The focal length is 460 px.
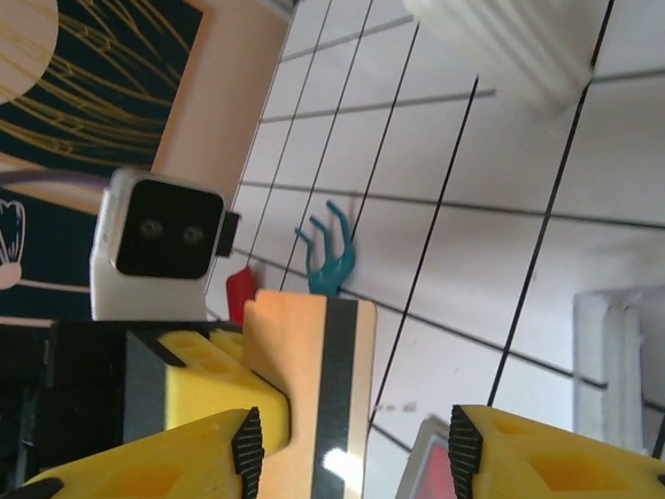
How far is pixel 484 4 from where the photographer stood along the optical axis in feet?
0.81

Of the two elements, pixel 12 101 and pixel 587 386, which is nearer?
pixel 587 386

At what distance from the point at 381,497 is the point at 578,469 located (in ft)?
1.09

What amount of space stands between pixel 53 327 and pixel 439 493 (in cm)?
26.9

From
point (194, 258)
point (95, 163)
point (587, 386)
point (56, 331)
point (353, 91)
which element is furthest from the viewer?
point (95, 163)

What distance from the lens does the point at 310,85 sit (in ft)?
2.05

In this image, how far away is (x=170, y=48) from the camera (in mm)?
701

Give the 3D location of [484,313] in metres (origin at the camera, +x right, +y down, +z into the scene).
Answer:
(0.113, 0.047, 0.333)

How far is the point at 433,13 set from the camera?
25.5 centimetres

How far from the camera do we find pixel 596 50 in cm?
31.9

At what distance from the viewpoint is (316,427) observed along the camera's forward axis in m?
0.13

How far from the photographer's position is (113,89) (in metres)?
0.66

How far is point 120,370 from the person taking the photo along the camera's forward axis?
174 millimetres

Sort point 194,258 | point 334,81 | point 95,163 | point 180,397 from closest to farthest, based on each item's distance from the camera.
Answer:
point 180,397, point 194,258, point 334,81, point 95,163

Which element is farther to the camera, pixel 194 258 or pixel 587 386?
pixel 587 386

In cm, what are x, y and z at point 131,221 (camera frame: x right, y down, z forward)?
(-7.9, -1.1, 18.0)

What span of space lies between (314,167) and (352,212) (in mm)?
110

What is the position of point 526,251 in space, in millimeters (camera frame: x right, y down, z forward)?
(139, 1, 320)

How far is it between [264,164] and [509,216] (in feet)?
1.35

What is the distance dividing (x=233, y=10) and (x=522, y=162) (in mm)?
600

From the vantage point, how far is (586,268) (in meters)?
0.28

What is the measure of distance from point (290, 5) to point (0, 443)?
76.0cm

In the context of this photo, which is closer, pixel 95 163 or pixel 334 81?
pixel 334 81
